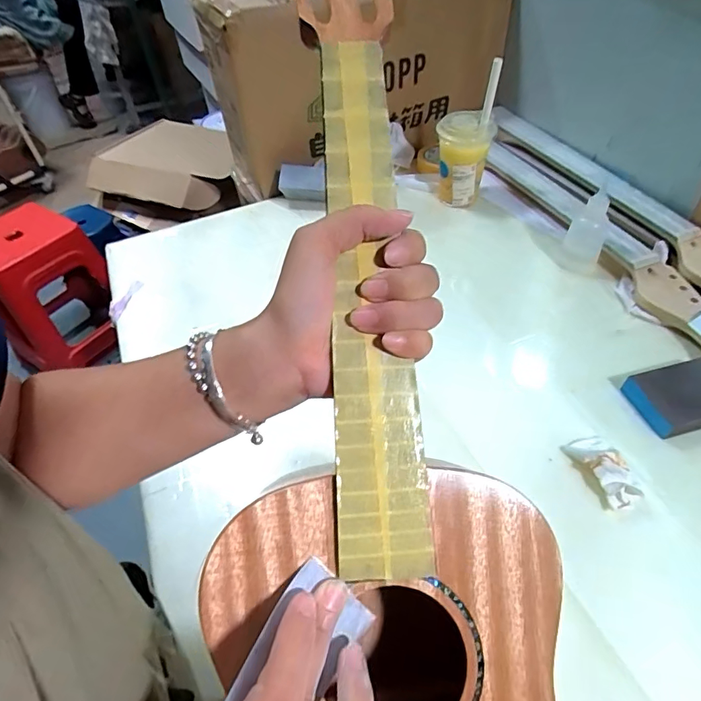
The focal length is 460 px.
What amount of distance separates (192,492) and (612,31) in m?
1.072

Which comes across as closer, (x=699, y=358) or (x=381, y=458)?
(x=381, y=458)

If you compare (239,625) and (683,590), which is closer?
(239,625)

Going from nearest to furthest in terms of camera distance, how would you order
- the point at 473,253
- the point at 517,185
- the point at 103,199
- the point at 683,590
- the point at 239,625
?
the point at 239,625
the point at 683,590
the point at 473,253
the point at 517,185
the point at 103,199

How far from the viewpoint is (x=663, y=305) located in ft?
1.897

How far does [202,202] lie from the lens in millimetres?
1077

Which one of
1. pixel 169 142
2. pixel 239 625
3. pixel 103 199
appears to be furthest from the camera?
pixel 169 142

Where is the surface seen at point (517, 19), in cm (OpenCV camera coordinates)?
(23.8, -47.1, 65.5)

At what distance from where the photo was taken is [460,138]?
27.55 inches

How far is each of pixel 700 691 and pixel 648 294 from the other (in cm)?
43.4

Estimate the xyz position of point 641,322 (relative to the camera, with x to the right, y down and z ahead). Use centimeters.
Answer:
(36.9, -3.5, 58.4)

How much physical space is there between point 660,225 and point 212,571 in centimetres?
72.7

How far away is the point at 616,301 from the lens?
0.616 meters

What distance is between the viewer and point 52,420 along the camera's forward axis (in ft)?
0.835

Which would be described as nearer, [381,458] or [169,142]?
[381,458]

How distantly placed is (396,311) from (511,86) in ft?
2.647

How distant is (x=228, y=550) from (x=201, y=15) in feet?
2.927

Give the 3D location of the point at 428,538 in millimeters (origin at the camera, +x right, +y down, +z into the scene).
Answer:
(38, 90, 221)

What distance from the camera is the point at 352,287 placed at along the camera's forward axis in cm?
23.9

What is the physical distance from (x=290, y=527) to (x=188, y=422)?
7.8 cm

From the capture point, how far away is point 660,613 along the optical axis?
1.273 ft

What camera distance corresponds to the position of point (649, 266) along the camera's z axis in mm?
612

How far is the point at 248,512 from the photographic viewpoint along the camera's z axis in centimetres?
22.2
